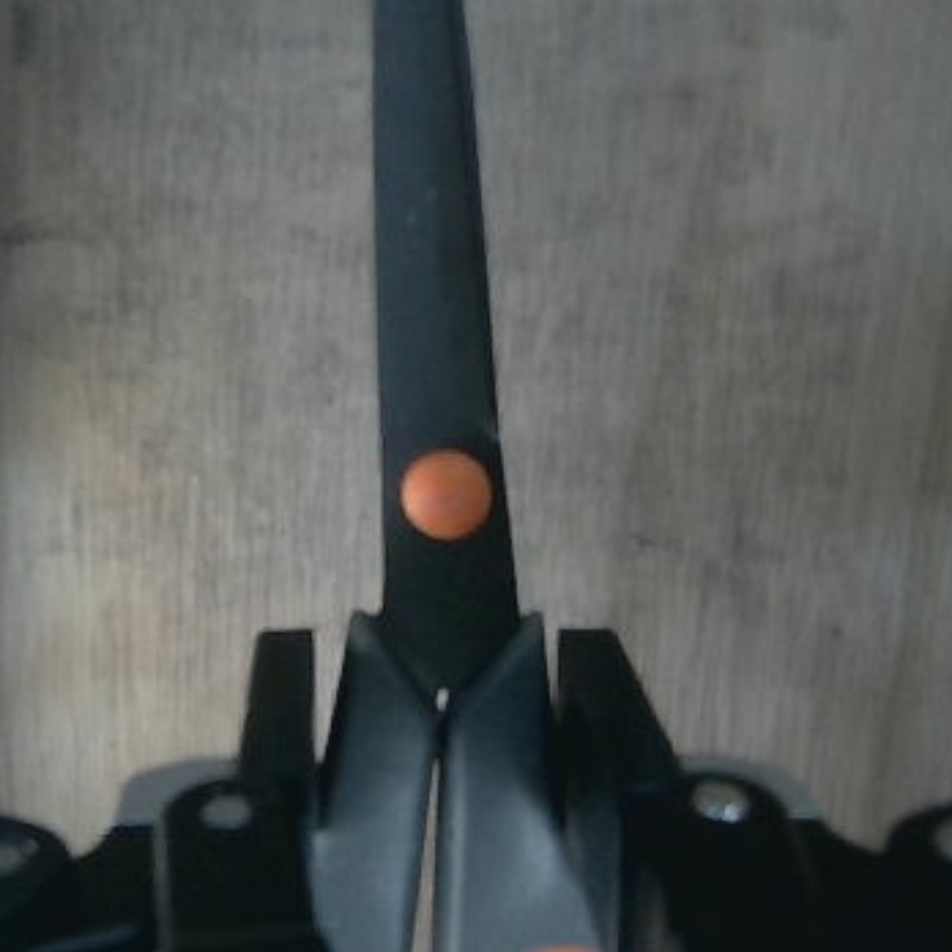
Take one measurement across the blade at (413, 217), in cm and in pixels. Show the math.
Real size ≈ 1.2 cm
Edge pixels: (375, 218), (479, 216)
Size in pixels = √((479 - 375)² + (218 - 216)²) = 104 px
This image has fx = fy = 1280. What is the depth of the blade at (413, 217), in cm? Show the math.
Distance from the camera = focal length · real size / size in pixels = 1280 · 1.2 / 104 = 14.8 cm
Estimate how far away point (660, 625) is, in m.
0.200
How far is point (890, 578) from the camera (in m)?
0.200
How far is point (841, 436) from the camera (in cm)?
19.7
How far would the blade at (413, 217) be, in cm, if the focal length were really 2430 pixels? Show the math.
Distance from the camera = focal length · real size / size in pixels = 2430 · 1.2 / 104 = 28.0 cm
